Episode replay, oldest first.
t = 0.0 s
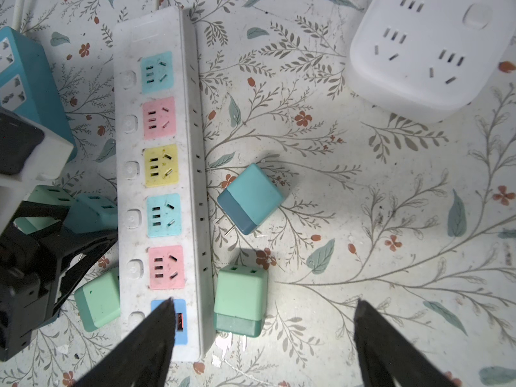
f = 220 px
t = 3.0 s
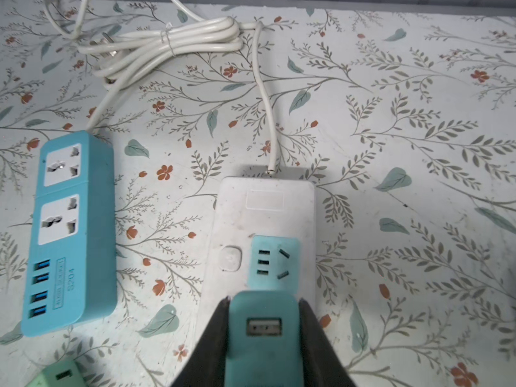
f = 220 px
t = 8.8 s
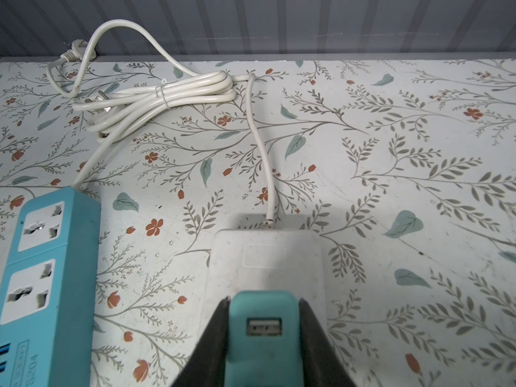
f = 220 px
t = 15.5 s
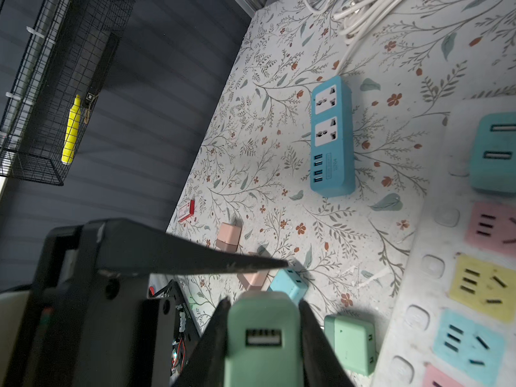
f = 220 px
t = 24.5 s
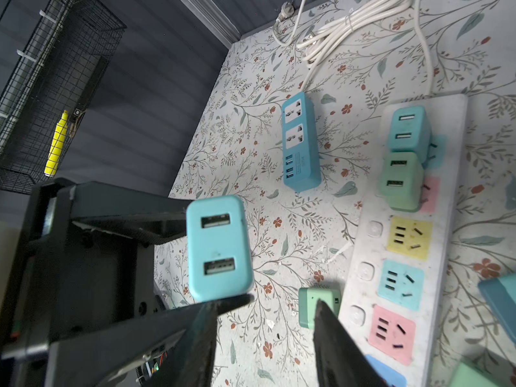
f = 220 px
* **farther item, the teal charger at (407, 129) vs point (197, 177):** Point (197, 177)
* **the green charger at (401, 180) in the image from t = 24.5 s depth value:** 183 millimeters
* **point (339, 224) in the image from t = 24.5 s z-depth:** 288 millimeters
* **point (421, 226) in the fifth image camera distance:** 201 millimeters
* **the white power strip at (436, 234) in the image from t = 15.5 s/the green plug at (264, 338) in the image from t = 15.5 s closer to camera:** The green plug
